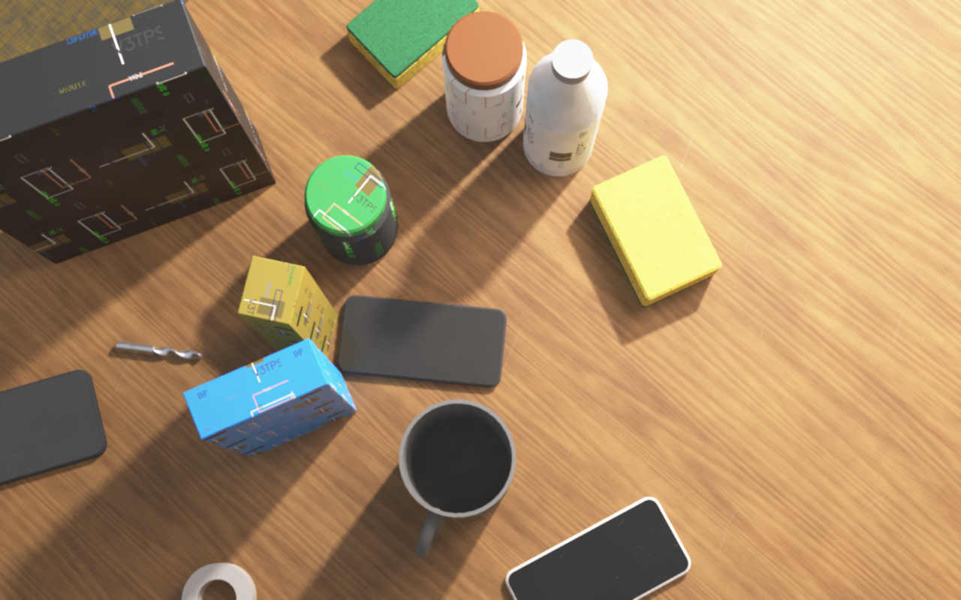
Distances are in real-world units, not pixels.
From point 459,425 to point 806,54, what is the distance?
0.458 meters

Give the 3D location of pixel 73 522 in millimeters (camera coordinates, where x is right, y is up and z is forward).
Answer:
(-343, -187, 1022)

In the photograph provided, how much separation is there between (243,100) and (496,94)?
0.259 meters

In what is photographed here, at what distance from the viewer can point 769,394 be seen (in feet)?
3.406

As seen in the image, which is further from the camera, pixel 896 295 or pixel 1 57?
pixel 1 57

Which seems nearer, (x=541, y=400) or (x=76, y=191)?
(x=76, y=191)

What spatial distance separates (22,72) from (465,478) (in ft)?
1.549

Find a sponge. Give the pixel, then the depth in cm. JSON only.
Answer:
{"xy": [405, 34], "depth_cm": 106.8}

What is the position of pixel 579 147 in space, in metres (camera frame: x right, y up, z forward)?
(0.082, 0.127, 1.005)

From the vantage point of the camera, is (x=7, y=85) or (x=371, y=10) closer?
(x=7, y=85)

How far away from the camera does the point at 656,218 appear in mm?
1029

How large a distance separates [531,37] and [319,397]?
409 mm

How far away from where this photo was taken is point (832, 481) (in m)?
1.024

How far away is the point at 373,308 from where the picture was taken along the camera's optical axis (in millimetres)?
1047

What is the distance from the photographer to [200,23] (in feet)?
3.630

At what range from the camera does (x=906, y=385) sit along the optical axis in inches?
40.90

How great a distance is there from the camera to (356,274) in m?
1.061

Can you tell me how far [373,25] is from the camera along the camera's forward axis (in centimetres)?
107.0
